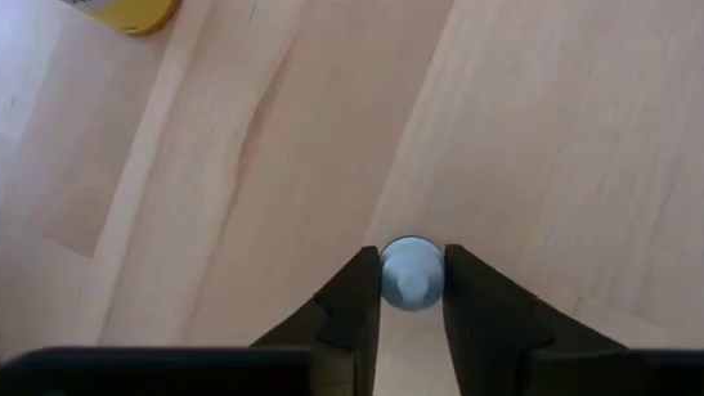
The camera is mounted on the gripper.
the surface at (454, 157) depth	13.6cm.
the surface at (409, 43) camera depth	14.2cm.
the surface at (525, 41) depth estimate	13.3cm.
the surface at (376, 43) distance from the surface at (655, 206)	10.4cm.
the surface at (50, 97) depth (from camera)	17.7cm.
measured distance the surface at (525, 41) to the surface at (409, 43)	3.8cm.
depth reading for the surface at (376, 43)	14.5cm.
